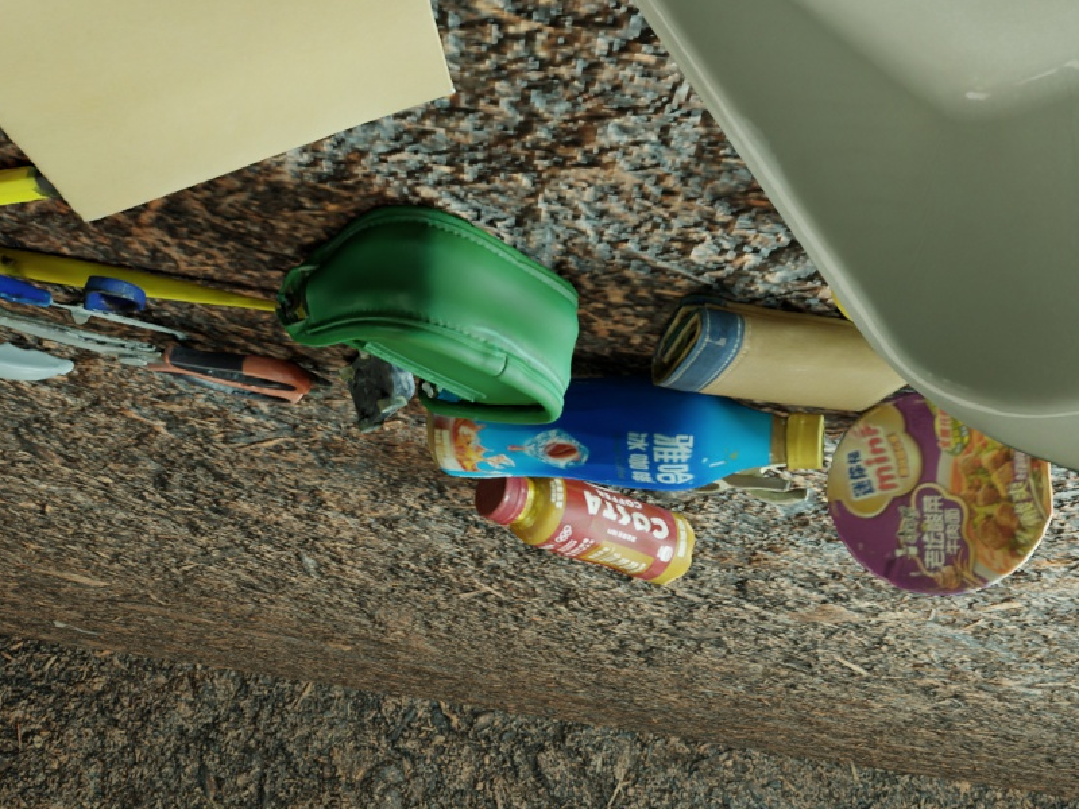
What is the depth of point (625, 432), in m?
0.67
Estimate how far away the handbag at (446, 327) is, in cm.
61.0
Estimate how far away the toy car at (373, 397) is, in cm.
73.3
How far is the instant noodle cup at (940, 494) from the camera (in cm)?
69.2
